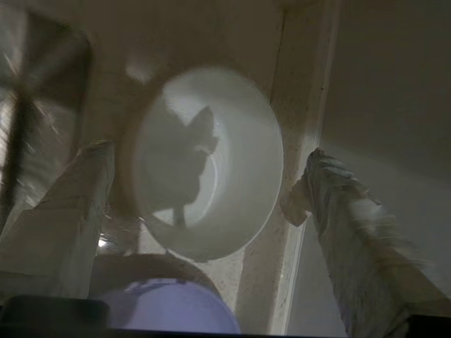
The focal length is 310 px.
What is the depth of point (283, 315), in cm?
27.5
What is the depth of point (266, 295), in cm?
28.3
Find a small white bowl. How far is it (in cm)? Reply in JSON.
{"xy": [218, 164], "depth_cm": 25.8}
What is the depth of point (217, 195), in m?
0.258
